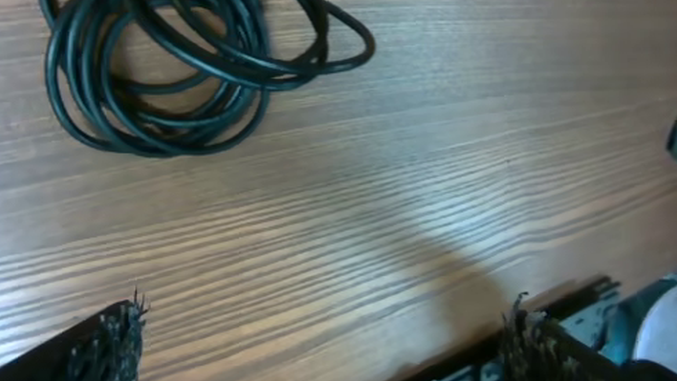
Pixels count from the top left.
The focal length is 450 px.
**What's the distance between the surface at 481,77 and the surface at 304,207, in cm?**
18.1 cm

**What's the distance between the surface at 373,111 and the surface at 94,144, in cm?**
18.4 cm

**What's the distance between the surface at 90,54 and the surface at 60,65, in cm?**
2.3 cm

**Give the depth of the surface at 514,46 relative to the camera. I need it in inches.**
14.7 in

